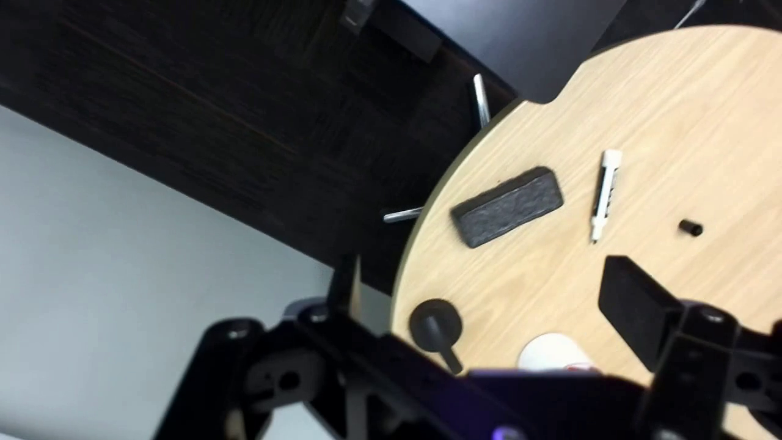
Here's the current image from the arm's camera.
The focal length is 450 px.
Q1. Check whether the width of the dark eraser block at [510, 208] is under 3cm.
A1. no

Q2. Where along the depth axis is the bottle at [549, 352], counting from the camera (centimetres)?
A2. 59.3

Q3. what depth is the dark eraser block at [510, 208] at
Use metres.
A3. 0.520

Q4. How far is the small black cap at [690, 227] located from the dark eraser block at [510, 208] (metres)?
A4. 0.254

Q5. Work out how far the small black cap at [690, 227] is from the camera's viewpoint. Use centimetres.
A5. 57.7

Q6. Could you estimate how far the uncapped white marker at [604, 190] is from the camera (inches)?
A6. 21.3

